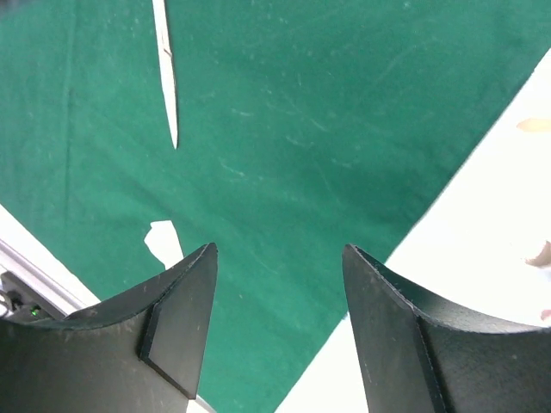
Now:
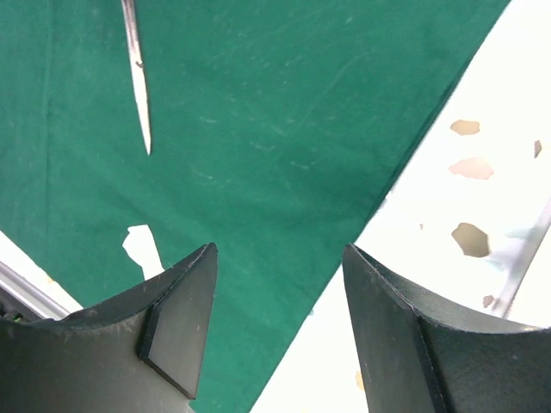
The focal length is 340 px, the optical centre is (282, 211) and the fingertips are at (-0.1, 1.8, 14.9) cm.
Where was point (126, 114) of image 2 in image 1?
[152, 105]
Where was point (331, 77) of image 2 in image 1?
[382, 68]
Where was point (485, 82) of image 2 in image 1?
out of view
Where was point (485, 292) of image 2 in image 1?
[545, 306]
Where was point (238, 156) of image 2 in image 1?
[273, 151]
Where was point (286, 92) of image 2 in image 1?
[330, 84]
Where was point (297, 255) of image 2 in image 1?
[333, 258]
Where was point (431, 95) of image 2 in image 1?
[500, 88]
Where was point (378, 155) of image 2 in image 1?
[432, 154]
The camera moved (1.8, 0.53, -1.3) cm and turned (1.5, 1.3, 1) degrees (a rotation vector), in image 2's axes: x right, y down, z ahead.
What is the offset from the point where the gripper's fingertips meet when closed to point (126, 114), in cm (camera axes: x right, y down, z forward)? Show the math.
Match in image 1: (152, 105)
Lens distortion: small
Without the rotation = (152, 105) rotated by (-1.5, -1.3, -1) degrees = (142, 116)
Disparity in x = 142 − 126 = 16 px
Pixels from centre = 142 − 282 = -140 px
Depth = (focal length × move right − pixels from centre × move ahead) / disparity = (340 × 1.8 − (-140) × (-1.3)) / 16 = (612 − 182) / 16 = 430 / 16 = 26.9 cm
Right of the camera = (x − centre x) × depth / focal length = (126 − 282) × 26.9 / 340 = -12.3 cm
Down from the camera = (y − centre y) × depth / focal length = (114 − 211) × 26.9 / 340 = -7.7 cm
Offset = (right, down, depth) − fingertips = (-12.3, -7.7, 26.9) − (-0.1, 1.8, 14.9) = (-12.2, -9.5, 12.0) cm
Between the fingers? no
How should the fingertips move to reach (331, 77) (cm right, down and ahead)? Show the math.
Match in image 1: (382, 68)
Lens distortion: small
Without the rotation = (382, 68) rotated by (-1.5, -1.3, -1) degrees = (370, 78)
Disparity in x = 370 − 331 = 39 px
Pixels from centre = 370 − 282 = 88 px
Depth = (focal length × move right − pixels from centre × move ahead) / disparity = (340 × 1.8 − 88 × (-1.3)) / 39 = (612 − (-114.4)) / 39 = 726.4 / 39 = 18.6 cm
Right of the camera = (x − centre x) × depth / focal length = (331 − 282) × 18.6 / 340 = 2.7 cm
Down from the camera = (y − centre y) × depth / focal length = (77 − 211) × 18.6 / 340 = -7.3 cm
Offset = (right, down, depth) − fingertips = (2.7, -7.3, 18.6) − (-0.1, 1.8, 14.9) = (2.8, -9.1, 3.7) cm
Between the fingers? no
